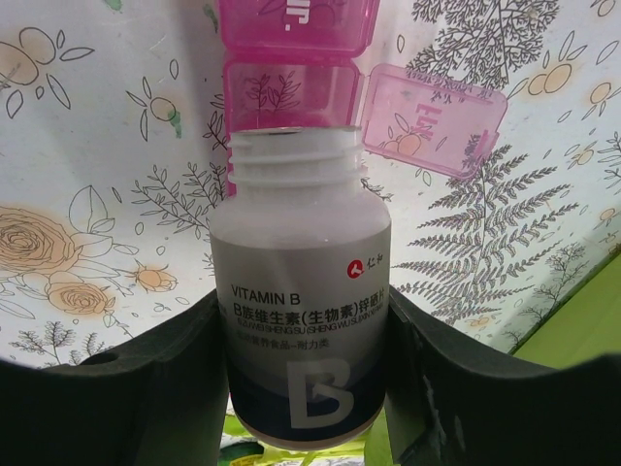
How far is the spot at 142,329 from me, looking through this camera in meters?
Approx. 0.213 m.
Estimate the distance from the camera to the spot at 340,73. I need it in meters.
Approx. 0.121 m.
At what distance from the camera does the spot at 112,58 appear in meters?
Approx. 0.113 m.
